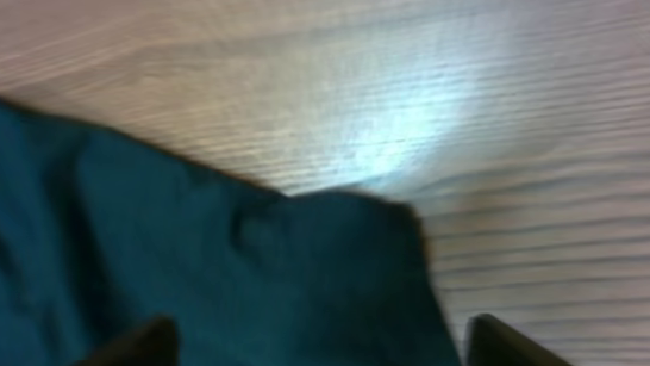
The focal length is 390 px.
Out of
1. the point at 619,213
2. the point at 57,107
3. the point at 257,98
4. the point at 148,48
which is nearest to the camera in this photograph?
the point at 619,213

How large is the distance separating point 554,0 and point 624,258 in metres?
0.130

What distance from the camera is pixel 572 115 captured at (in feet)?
0.622

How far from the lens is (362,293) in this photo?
0.694 feet

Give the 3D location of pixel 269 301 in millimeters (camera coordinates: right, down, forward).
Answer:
(-32, 68, 220)

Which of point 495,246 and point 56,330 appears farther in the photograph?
point 56,330

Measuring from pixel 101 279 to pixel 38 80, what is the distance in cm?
16.1

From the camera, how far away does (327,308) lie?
21.3 cm

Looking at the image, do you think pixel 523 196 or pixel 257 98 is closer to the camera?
pixel 523 196

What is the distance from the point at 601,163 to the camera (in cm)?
18.7

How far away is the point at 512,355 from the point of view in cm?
7.3

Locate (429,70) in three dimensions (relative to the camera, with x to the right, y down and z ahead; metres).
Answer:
(0.056, -0.060, 0.208)

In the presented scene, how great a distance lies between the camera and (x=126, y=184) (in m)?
0.247

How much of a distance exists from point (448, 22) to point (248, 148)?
0.440ft

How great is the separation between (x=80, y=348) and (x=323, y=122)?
0.228 m

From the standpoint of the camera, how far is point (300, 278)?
21.5 cm

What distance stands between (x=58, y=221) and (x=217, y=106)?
138 millimetres

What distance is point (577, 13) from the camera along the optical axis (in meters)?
0.186

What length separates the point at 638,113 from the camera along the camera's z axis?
0.182 m

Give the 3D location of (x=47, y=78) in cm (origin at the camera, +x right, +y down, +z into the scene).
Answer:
(-20.9, -7.9, 28.7)

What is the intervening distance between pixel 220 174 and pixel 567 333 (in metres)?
0.211

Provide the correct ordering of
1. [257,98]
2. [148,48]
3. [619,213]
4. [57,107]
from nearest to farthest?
[619,213] < [257,98] < [148,48] < [57,107]

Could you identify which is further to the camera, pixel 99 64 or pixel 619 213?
pixel 99 64
